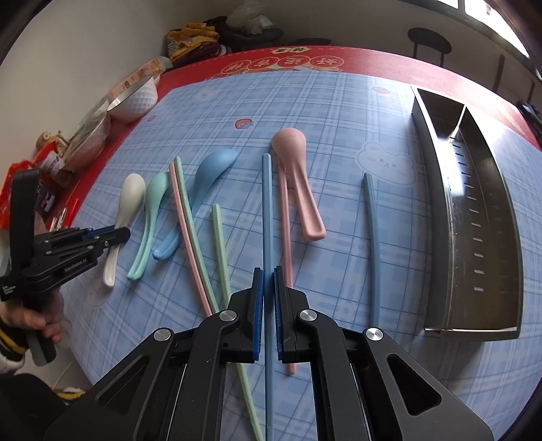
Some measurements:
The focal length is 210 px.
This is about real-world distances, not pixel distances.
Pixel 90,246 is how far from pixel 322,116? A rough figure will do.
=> 0.30 m.
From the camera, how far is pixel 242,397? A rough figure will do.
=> 0.12 m.
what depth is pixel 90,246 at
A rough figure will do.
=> 0.15 m.
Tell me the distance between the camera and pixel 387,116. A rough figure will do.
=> 0.21 m.
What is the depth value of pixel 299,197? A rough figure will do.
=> 0.18 m.
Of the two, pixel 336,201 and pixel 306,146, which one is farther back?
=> Pixel 306,146.
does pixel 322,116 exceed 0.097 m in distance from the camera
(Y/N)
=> Y.
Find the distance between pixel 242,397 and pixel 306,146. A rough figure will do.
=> 0.24 m.
